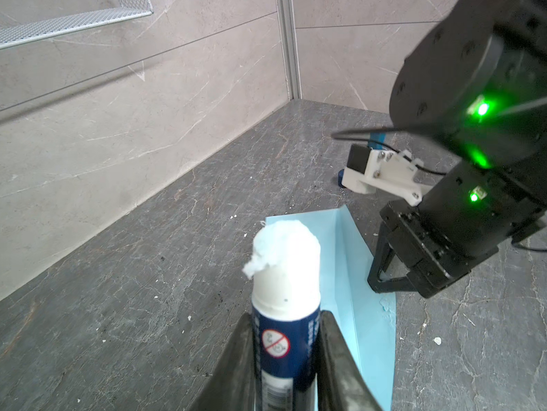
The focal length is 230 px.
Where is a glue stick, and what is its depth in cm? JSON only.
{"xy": [284, 376], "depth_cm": 7.4}
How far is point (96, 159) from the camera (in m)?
0.45
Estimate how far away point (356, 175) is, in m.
0.25
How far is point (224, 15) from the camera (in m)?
0.56
